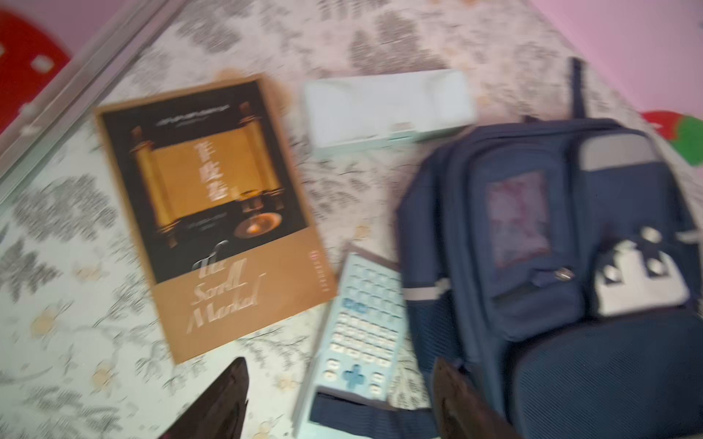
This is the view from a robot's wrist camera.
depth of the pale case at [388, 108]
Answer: 255 mm
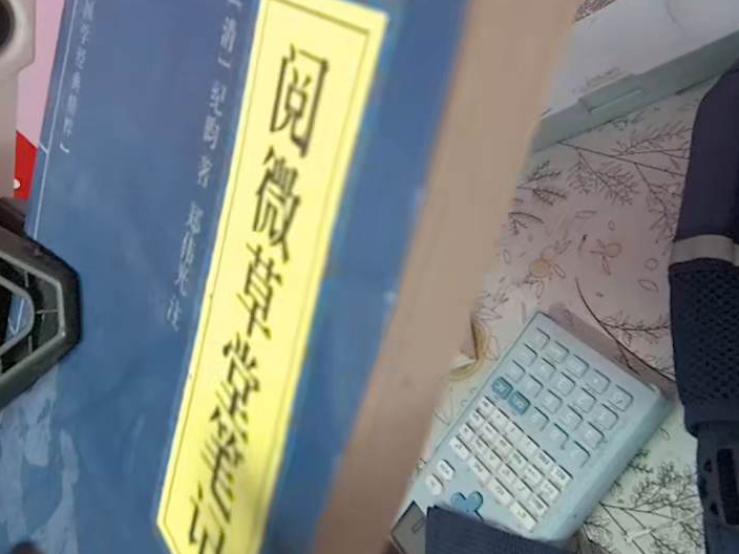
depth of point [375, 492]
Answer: 89 mm
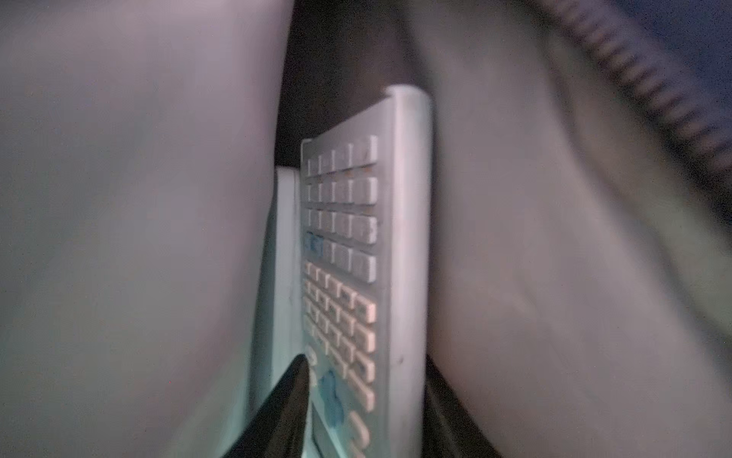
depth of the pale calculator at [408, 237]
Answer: 66 mm
